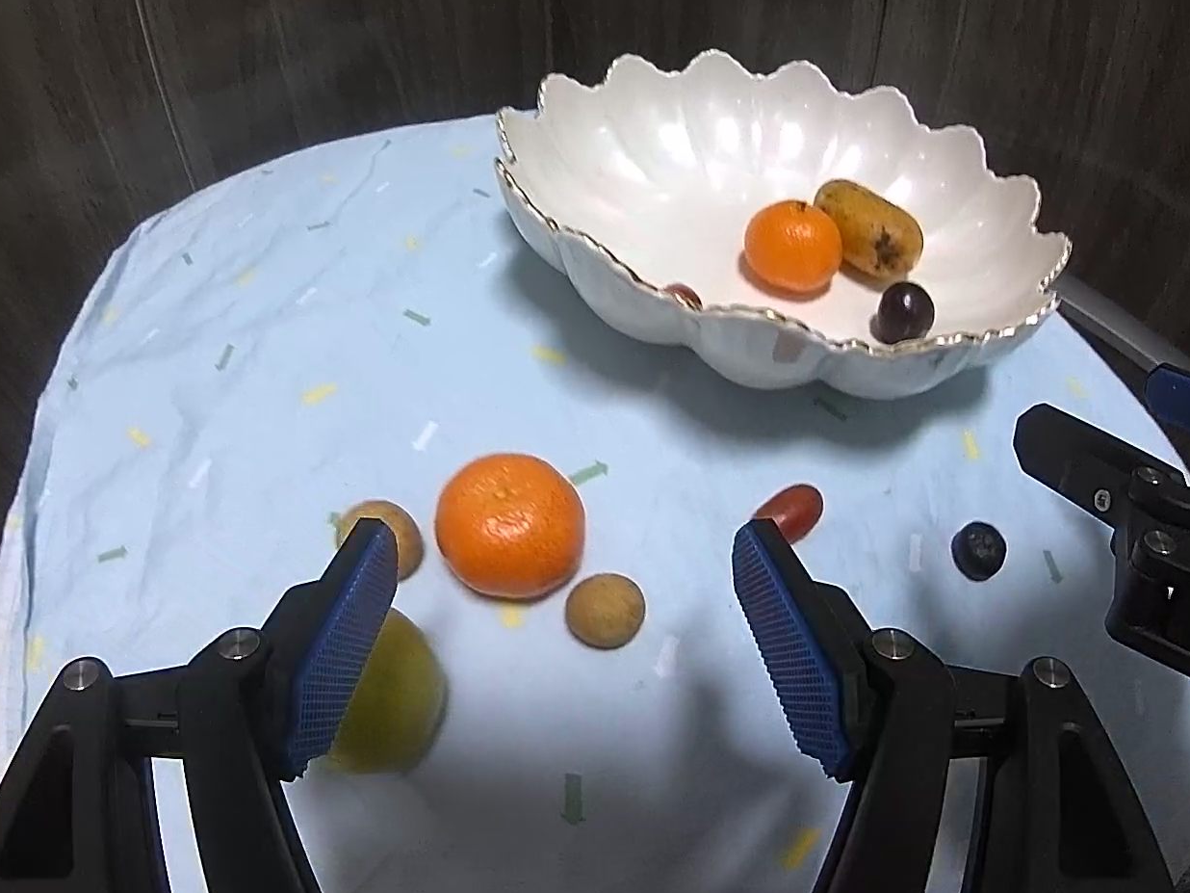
Question: If pixel rows were numbered from the bottom of the photo upward, which of the yellow-green fruit at (389, 700) or the mandarin at (509, 526) would sit on a lower-numbered row?
Answer: the yellow-green fruit

Question: When the red grape at (790, 510) is pulled away from the yellow-green fruit at (389, 700), which side of the red grape at (790, 510) goes first, right or left?
Answer: right

Question: If the robot visits the mandarin at (509, 526) first and then the red grape at (790, 510), which way does it travel between them, left or right?
Answer: right

Question: If a zoomed-in crop is centered on the small brown fruit at (606, 609) and I want it on the yellow-green fruit at (389, 700) instead, which way do I slide the crop, right or left?
Answer: left

